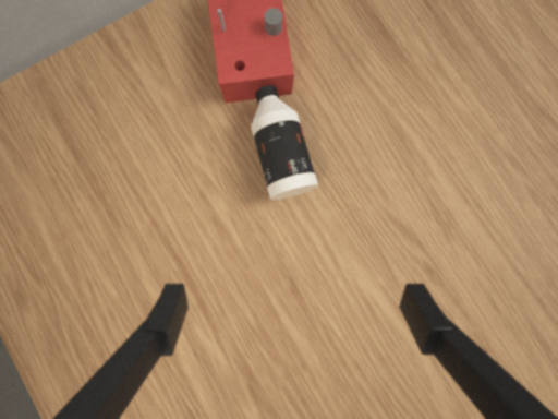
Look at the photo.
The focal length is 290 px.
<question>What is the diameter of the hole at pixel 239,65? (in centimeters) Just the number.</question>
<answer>1.4</answer>
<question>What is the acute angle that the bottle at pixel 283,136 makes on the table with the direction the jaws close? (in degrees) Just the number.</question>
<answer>75</answer>
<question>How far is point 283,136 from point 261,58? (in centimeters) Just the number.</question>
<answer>11.3</answer>
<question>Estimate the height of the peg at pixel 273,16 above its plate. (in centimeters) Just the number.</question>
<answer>2.0</answer>
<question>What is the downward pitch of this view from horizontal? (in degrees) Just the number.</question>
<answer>83</answer>
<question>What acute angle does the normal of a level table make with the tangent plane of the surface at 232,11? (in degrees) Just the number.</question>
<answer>90</answer>
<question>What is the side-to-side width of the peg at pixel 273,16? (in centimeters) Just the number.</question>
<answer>2.3</answer>
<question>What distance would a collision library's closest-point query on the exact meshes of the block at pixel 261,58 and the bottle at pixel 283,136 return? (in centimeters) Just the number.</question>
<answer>0.7</answer>
